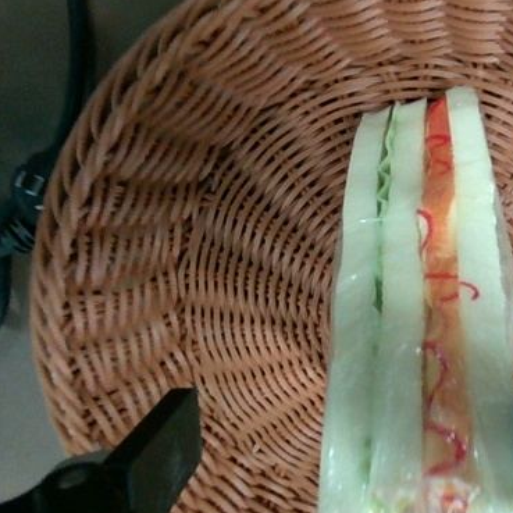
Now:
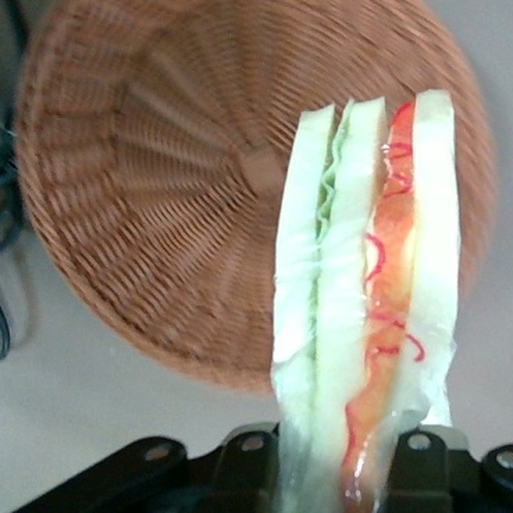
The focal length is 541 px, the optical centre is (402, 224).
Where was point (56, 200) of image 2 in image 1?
[81, 315]
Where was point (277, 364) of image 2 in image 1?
moved
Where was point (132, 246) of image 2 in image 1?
hidden
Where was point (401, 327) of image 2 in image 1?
moved
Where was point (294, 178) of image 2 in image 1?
moved
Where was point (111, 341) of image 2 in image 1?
hidden
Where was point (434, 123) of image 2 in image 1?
moved
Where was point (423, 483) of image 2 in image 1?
on the gripper
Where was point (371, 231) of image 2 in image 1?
moved
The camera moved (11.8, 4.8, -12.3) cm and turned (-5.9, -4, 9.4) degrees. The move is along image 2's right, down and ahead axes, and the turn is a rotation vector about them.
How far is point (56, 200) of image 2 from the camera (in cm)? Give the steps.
In image 1: (81, 315)
Lens distortion: small
Without the rotation = (81, 315) rotated by (5.9, 4, -9.4) degrees = (148, 302)
Parallax in y = 302 − 200 = 102 px
Pixels from centre = 302 − 224 = 78 px
Depth = (focal length × move down − pixels from centre × move ahead) / parallax = (541 × 4.8 − 78 × (-12.3)) / 102 = (2596.8 − (-959.4)) / 102 = 3556.2 / 102 = 34.9 cm
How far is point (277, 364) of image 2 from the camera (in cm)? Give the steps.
In image 1: it moved, so can't triangulate
Depth by eye ≈ 14.1 cm
